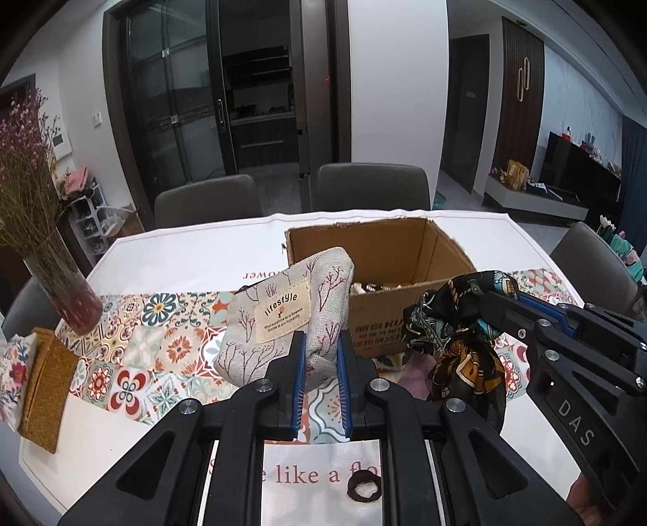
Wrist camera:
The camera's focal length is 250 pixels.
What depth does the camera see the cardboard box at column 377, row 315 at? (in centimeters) around 28.5 centimetres
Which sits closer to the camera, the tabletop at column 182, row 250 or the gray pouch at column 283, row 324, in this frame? the gray pouch
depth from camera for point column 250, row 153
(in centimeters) around 309.1 centimetres
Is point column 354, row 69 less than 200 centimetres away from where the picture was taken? yes
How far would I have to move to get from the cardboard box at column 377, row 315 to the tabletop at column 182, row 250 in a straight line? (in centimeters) around 56.4 centimetres
